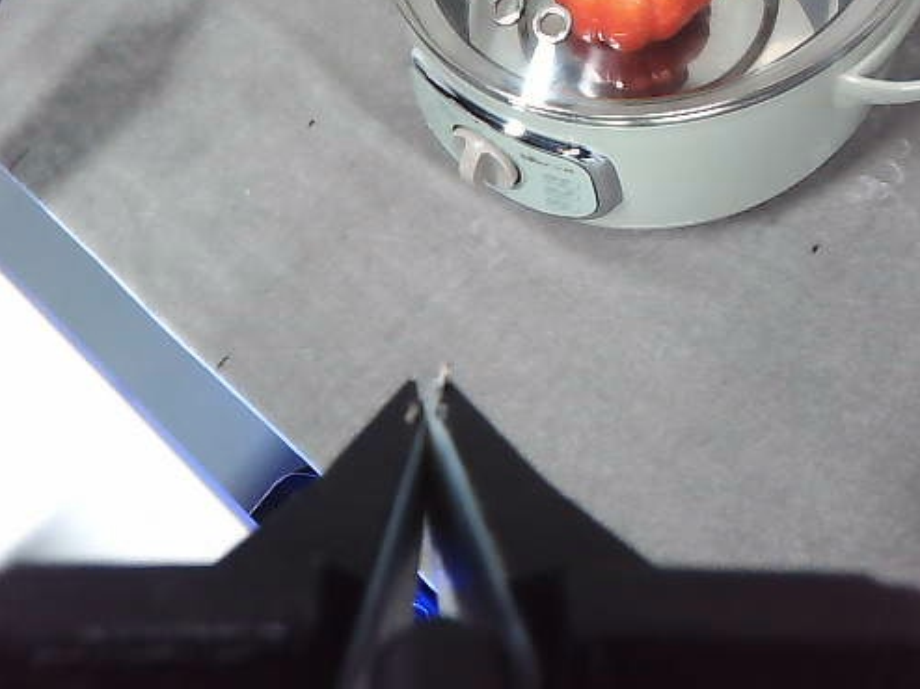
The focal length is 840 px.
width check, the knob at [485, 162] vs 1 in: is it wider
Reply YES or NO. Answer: YES
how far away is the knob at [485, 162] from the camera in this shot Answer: I'd say 39.3 cm.
